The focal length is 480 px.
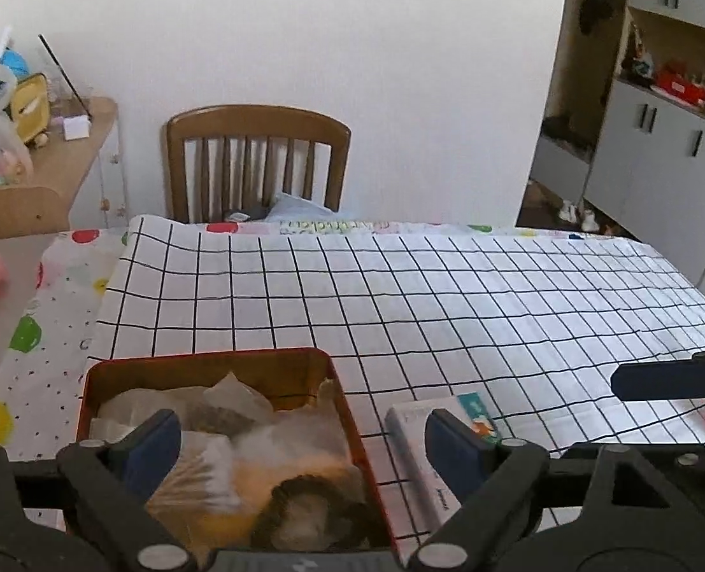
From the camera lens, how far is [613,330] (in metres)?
0.545

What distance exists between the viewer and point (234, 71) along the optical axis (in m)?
1.088

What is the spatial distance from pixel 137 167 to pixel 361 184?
2.076 feet

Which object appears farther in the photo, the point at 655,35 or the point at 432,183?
the point at 655,35

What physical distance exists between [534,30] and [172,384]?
143.6cm

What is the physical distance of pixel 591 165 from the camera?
2.597 metres

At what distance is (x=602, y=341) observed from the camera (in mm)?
522

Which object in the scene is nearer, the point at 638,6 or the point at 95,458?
the point at 95,458

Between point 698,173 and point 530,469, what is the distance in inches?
99.61

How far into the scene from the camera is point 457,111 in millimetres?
1332

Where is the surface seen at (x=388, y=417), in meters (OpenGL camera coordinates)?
(0.030, -0.106, -0.377)

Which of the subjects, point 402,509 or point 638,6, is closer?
point 402,509

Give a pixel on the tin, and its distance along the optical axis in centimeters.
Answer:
[213, 369], 34.4 centimeters

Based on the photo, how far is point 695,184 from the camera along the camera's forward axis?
189.2cm

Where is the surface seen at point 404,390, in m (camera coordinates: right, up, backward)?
(0.047, -0.093, -0.419)

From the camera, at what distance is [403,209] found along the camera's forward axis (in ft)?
4.818

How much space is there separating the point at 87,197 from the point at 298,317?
1.616 feet

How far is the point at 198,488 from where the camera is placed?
0.235 m
